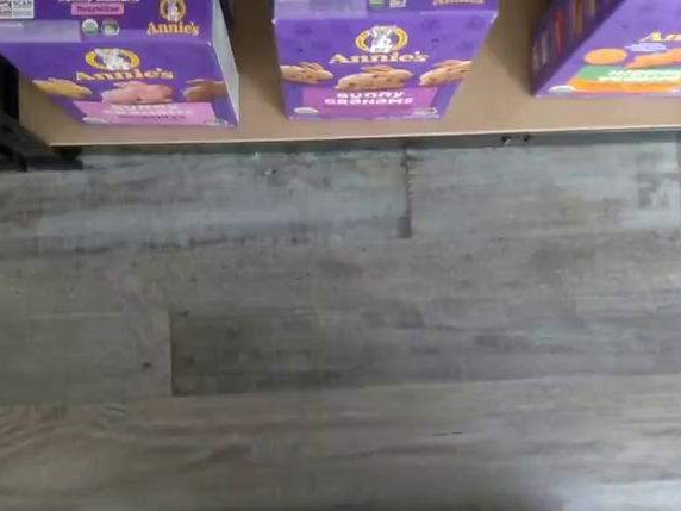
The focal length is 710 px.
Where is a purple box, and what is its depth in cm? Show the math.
Location: (356, 58)
Edges: (280, 60), (472, 60)
Span in the image = 472 - 280 = 192 px
Real span ≈ 13.5 cm
Distance from the camera = focal length * real span / span in the image = 710 * 13.5 / 192 = 49.9 cm
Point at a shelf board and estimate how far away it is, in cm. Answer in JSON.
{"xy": [494, 101], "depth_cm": 64.2}
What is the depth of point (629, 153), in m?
0.708
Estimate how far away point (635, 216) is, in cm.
70.2
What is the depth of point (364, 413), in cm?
68.8
